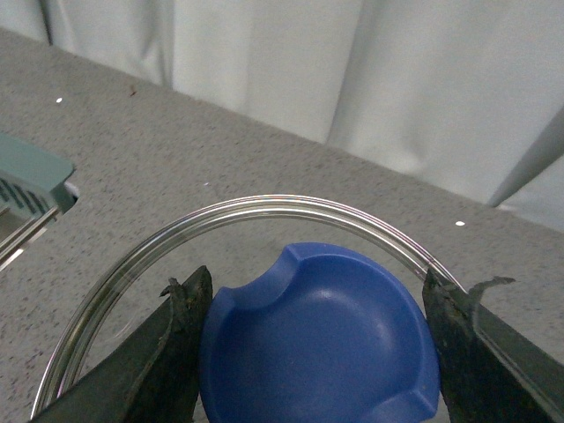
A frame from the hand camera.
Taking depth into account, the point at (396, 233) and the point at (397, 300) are 6.2 centimeters apart.
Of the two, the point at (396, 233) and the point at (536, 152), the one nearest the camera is the point at (396, 233).
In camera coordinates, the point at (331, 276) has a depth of 9.6 centimeters.
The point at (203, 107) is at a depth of 41.2 centimeters.
